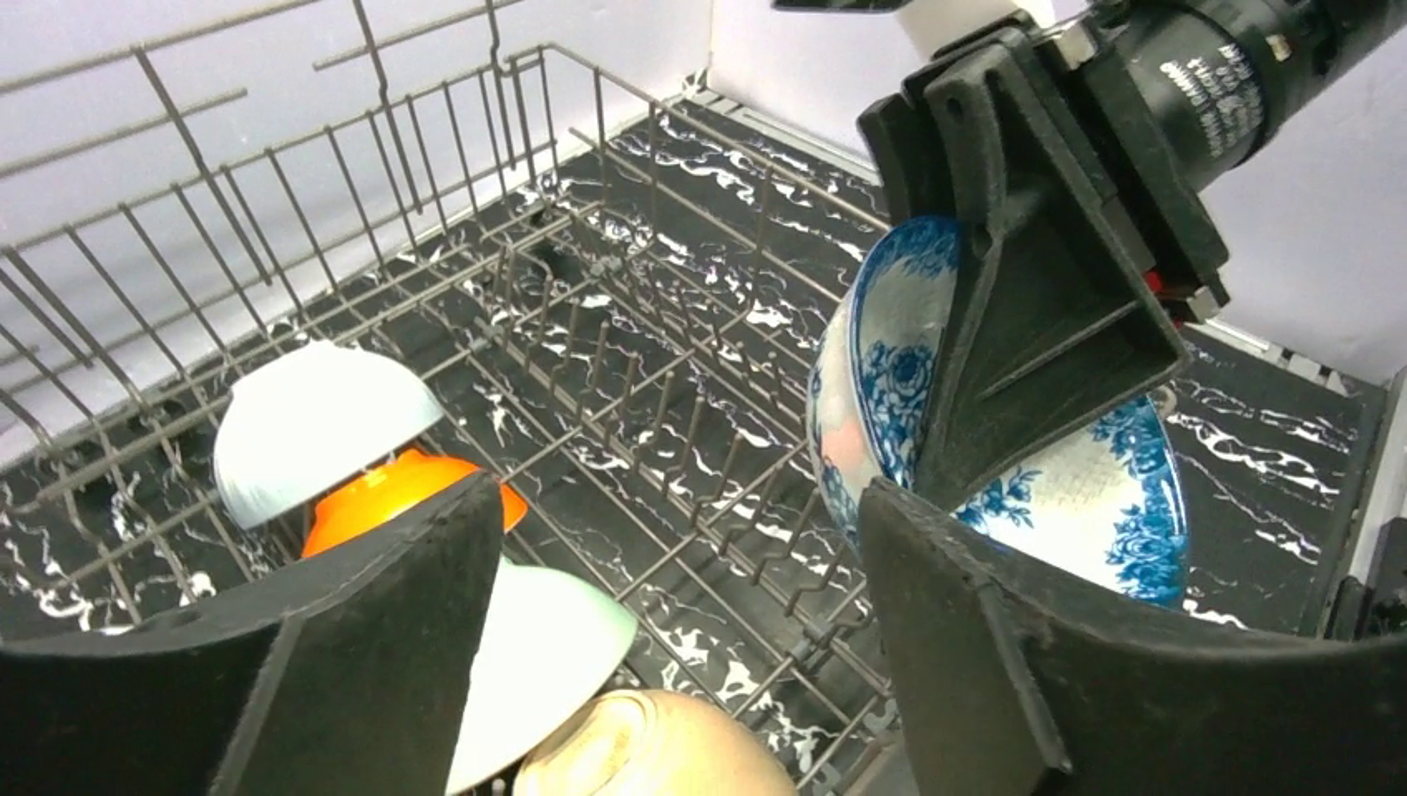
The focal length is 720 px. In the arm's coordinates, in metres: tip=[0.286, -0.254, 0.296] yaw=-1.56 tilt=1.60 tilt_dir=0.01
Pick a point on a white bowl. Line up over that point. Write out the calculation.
White bowl: pixel (334, 405)
Where the gripper would land: (665, 721)
Offset right in the picture ≈ -0.168 m
Offset up in the picture ≈ 0.151 m
Picture right, in the arm's axes = (cos(yaw), sin(yaw)) = (cos(-1.56), sin(-1.56)) = (0.011, -1.000)
Picture up, in the arm's axes = (-sin(yaw), cos(yaw)) = (1.000, 0.011)
Move = offset right × picture right + offset up × picture up = -0.168 × (0.011, -1.000) + 0.151 × (1.000, 0.011) = (0.149, 0.170) m
Target = tip + move = (0.286, -0.254) + (0.149, 0.170) = (0.435, -0.084) m
Length of the move = √(0.149² + 0.170²) = 0.226 m
Lined up to begin with (within 0.02 m)? 0.226 ≥ 0.02, so no
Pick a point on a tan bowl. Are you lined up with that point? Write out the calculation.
Tan bowl: pixel (647, 742)
Where the gripper would land: (665, 721)
Offset right in the picture ≈ -0.006 m
Offset up in the picture ≈ -0.008 m
Picture right, in the arm's axes = (cos(yaw), sin(yaw)) = (cos(-1.56), sin(-1.56)) = (0.011, -1.000)
Picture up, in the arm's axes = (-sin(yaw), cos(yaw)) = (1.000, 0.011)
Move = offset right × picture right + offset up × picture up = -0.006 × (0.011, -1.000) + (-0.008) × (1.000, 0.011) = (-0.008, 0.006) m
Target = tip + move = (0.286, -0.254) + (-0.008, 0.006) = (0.278, -0.248) m
Length of the move = √((-0.008)² + 0.006²) = 0.010 m
Lined up (within 0.02 m)? 0.010 < 0.02, so yes
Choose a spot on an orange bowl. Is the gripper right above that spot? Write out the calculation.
Orange bowl: pixel (389, 490)
Where the gripper would land: (665, 721)
Offset right in the picture ≈ -0.133 m
Offset up in the picture ≈ 0.109 m
Picture right, in the arm's axes = (cos(yaw), sin(yaw)) = (cos(-1.56), sin(-1.56)) = (0.011, -1.000)
Picture up, in the arm's axes = (-sin(yaw), cos(yaw)) = (1.000, 0.011)
Move = offset right × picture right + offset up × picture up = -0.133 × (0.011, -1.000) + 0.109 × (1.000, 0.011) = (0.108, 0.134) m
Target = tip + move = (0.286, -0.254) + (0.108, 0.134) = (0.394, -0.120) m
Length of the move = √(0.108² + 0.134²) = 0.172 m
Lined up (within 0.02 m)? 0.172 ≥ 0.02, so no
